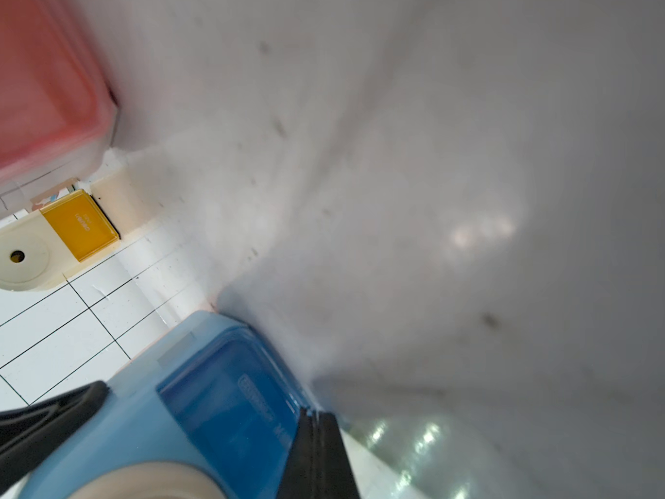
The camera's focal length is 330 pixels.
From the viewpoint of this shot, is pixel [532, 294] under 4 cm away?
Yes
From the viewpoint of this shot, is pixel [173, 480] under 6.3 cm away?
No
From the viewpoint of this shot, is the darker tray @ [227, 404] under 20 cm away?
Yes
From the viewpoint of this shot, is pixel [353, 494] under 20 cm away?
Yes
From the viewpoint of this shot, is pixel [362, 324] under 12 cm away?
Yes
From the viewpoint of this shot, is pixel [324, 442] under 5 cm away?
No
Which is further into the scene, pixel [43, 66] or pixel [307, 77]? Answer in a sentence.
The more distant is pixel [43, 66].
